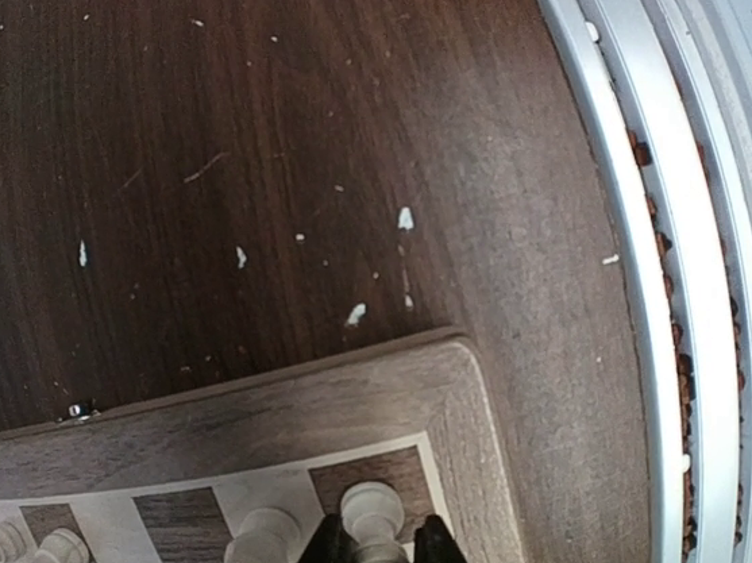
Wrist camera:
<question>The white pawn near <61, 556> closer than 0.06m to the fingertips?
[A] No
[B] Yes</question>
<answer>[A]</answer>
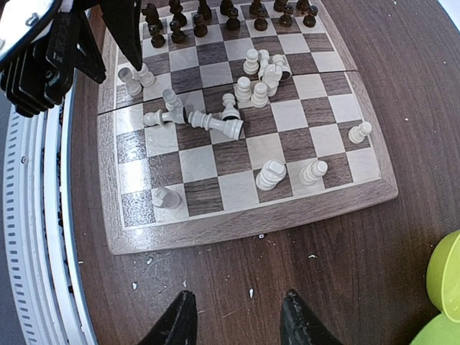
<question>The board near <304, 125> closer than 0.07m to the fingertips?
[A] No
[B] Yes</question>
<answer>[A]</answer>
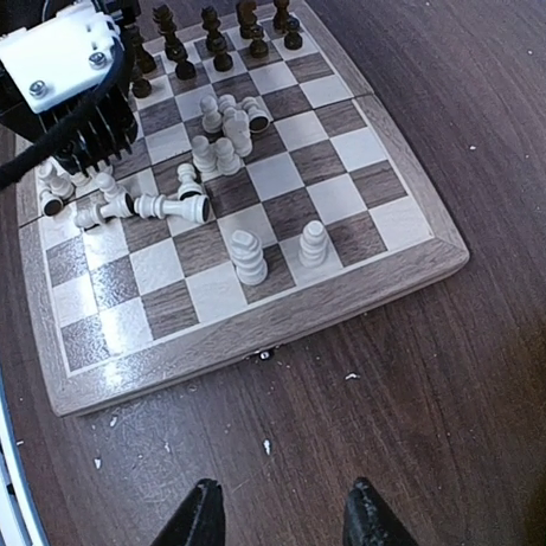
<question>The board near <142, 307> closer than 0.4m to the fingertips?
[A] No
[B] Yes</question>
<answer>[B]</answer>
